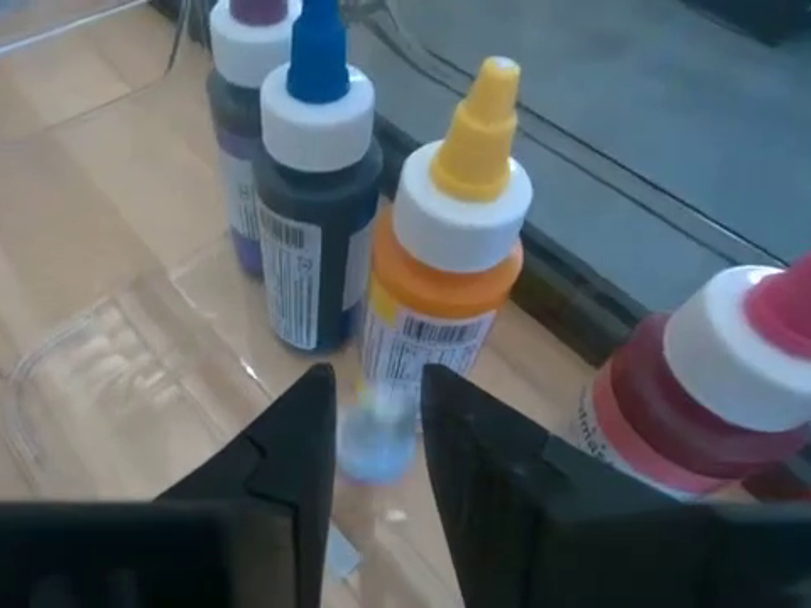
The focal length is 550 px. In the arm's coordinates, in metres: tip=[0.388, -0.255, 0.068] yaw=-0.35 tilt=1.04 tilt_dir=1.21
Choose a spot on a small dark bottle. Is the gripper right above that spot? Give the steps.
Small dark bottle: at (318, 168)
Going straight down, the gripper lands at: (362, 524)
Gap right in the image ~ -0.015 m
Gap up in the image ~ 0.057 m
Image right, in the arm's axes = (cos(yaw), sin(yaw)) = (cos(-0.35), sin(-0.35)) = (0.939, -0.343)
Image up, in the arm's axes = (-sin(yaw), cos(yaw)) = (0.343, 0.939)
Move = gap right * image right + gap up * image up = -0.015 * (0.939, -0.343) + 0.057 * (0.343, 0.939) = (0.005, 0.059) m
Goal = tip + move = (0.388, -0.255) + (0.005, 0.059) = (0.393, -0.196) m
Length of the move = sqrt(0.005**2 + 0.059**2) = 0.059 m
Lined up (within 0.02 m)? 0.059 >= 0.02, so no
